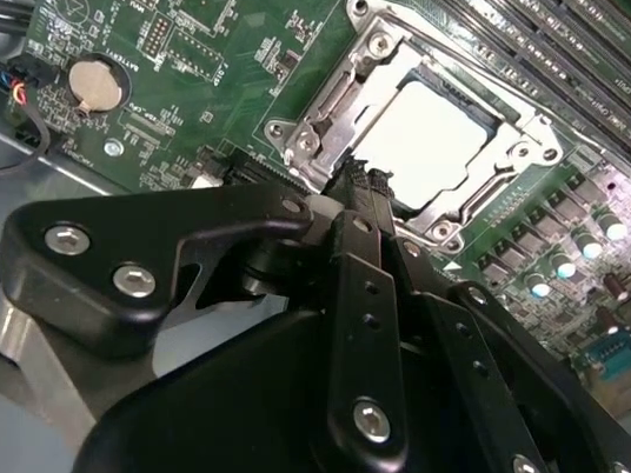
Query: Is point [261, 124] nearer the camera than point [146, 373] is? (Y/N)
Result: N.
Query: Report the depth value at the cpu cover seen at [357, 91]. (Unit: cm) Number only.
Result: 16.7
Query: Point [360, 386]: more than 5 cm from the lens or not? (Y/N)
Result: Y.
